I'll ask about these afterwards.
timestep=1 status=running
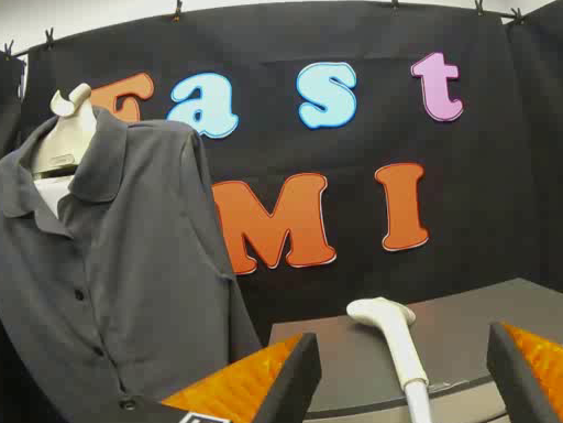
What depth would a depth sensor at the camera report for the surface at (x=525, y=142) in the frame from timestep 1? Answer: 46.6 inches
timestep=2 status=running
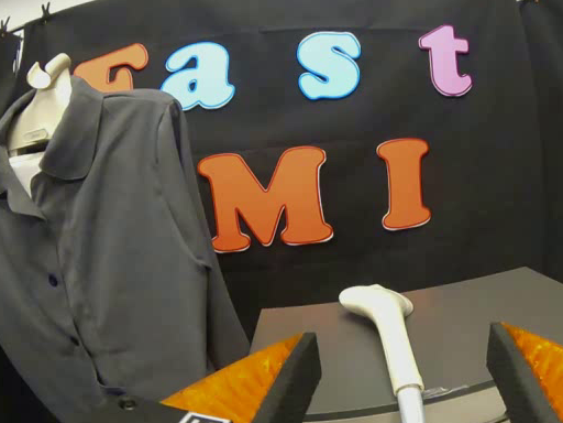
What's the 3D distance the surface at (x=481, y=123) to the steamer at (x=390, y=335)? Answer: 40.8 inches
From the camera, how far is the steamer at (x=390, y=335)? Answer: 16.8 inches
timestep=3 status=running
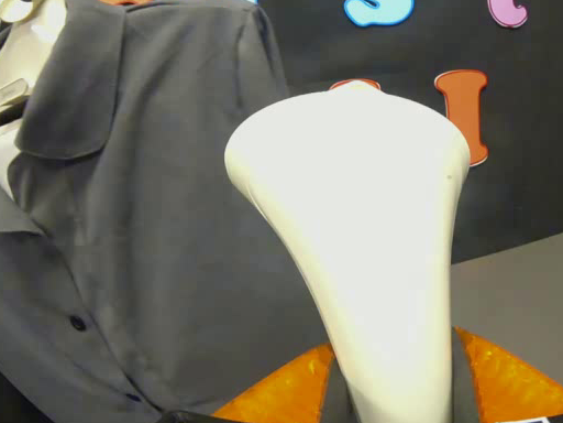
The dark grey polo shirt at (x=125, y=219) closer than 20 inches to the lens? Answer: yes
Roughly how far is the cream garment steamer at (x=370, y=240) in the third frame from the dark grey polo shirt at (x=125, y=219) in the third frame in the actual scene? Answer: 8.0 inches
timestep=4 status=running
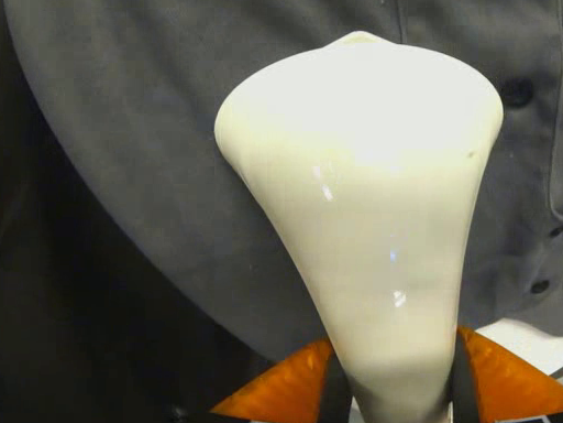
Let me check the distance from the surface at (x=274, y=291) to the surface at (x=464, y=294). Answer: 5.4 inches
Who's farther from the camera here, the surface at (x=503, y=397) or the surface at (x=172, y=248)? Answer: the surface at (x=172, y=248)
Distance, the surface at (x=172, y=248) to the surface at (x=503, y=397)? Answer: 7.4 inches
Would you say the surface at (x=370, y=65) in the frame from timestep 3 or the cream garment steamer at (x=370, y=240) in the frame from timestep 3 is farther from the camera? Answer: the surface at (x=370, y=65) in the frame from timestep 3
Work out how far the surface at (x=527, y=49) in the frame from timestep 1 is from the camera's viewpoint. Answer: 43.4 inches
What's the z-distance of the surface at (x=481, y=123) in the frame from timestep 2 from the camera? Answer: 43.4 inches
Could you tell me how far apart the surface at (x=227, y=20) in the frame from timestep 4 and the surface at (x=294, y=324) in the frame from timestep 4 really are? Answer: 9.0 inches
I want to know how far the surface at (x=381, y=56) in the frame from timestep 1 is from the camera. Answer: 45.9 inches
